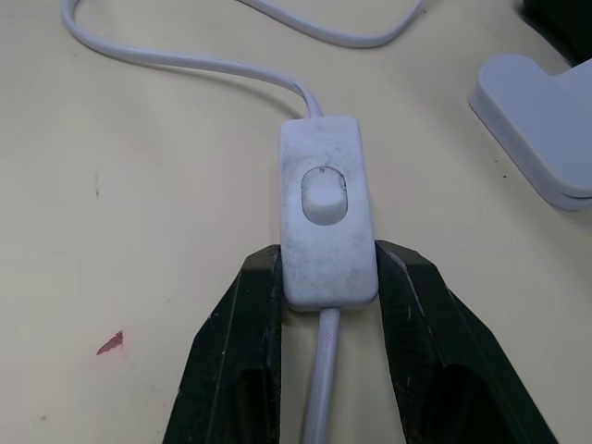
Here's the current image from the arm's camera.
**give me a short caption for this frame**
Inline cord switch between gripper fingers

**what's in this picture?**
Two black gripper fingers are on either side of a white inline switch on a cord, over a pale surface with a red mark and part of another white object at the right.

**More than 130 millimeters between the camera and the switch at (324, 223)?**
No

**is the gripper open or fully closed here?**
It's partly open, with the fingers on either side of the white switch.

